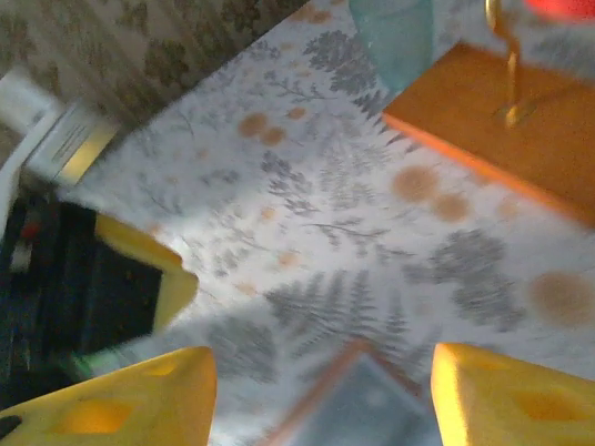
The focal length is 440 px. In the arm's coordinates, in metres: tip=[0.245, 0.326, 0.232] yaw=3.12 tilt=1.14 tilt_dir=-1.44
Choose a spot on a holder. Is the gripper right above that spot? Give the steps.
Holder: pixel (354, 429)
Spot straight below the gripper: below the picture
Gap right in the picture ≈ -0.048 m
Gap up in the picture ≈ 0.029 m
Picture right, in the arm's axes = (cos(yaw), sin(yaw)) = (cos(3.12), sin(3.12)) = (-1.000, 0.022)
Picture up, in the arm's axes = (-sin(yaw), cos(yaw)) = (-0.022, -1.000)
Move = gap right × picture right + gap up × picture up = -0.048 × (-1.000, 0.022) + 0.029 × (-0.022, -1.000) = (0.047, -0.030) m
Goal = tip + move = (0.245, 0.326) + (0.047, -0.030) = (0.292, 0.296) m
Distance to move = √(0.047² + (-0.030)²) = 0.056 m
Lined up (within 0.02 m)? 0.056 ≥ 0.02, so no
